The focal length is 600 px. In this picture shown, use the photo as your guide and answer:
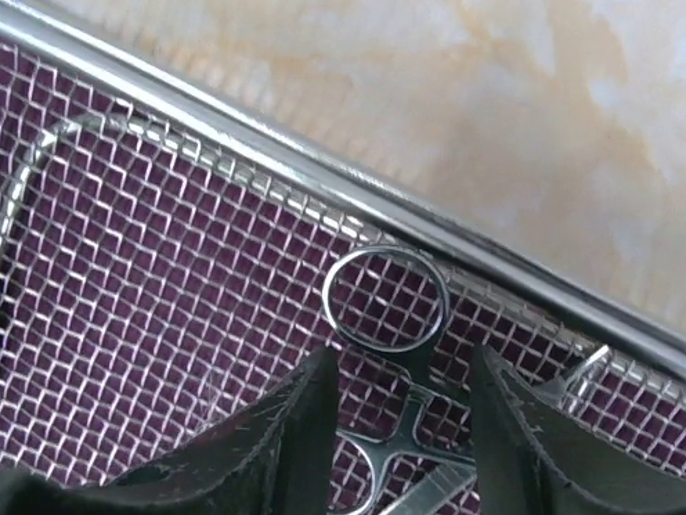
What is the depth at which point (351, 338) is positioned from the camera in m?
0.151

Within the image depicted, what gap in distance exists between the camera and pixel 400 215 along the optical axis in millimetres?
147

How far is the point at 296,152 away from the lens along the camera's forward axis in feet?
0.500

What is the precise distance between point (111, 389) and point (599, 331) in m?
0.130

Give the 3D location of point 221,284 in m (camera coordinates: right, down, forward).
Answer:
(-0.031, 0.007, 0.160)

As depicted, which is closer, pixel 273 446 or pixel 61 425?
pixel 273 446

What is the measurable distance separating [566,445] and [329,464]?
0.058 meters

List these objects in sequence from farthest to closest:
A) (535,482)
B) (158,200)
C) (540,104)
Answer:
(158,200), (540,104), (535,482)

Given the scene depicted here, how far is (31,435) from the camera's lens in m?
0.178

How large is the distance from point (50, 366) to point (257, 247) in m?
0.068

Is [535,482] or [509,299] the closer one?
[535,482]

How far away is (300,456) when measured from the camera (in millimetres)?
92

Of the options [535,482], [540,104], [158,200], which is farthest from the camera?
[158,200]

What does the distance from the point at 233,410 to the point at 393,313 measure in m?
0.051

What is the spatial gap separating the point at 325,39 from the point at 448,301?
2.79 inches

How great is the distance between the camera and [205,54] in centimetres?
15.6

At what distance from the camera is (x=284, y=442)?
8.8cm

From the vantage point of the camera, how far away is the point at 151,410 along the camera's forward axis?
0.553 ft

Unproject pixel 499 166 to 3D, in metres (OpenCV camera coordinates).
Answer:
(0.038, -0.022, 0.143)

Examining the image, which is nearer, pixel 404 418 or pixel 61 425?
pixel 404 418

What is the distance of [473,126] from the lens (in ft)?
0.472

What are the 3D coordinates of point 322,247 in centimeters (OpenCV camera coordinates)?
(-0.5, -0.3, 15.3)
